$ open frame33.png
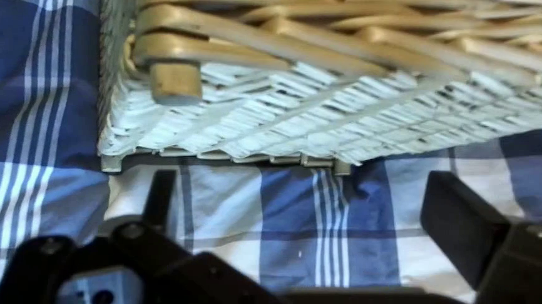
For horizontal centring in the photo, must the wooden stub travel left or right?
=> right
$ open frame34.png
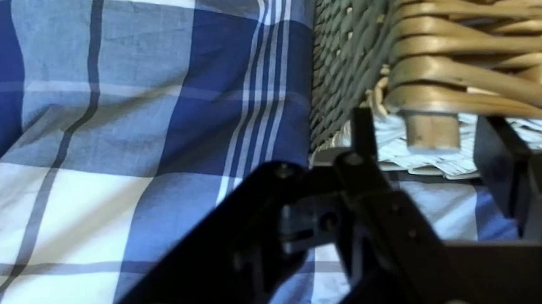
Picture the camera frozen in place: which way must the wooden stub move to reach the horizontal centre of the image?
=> left
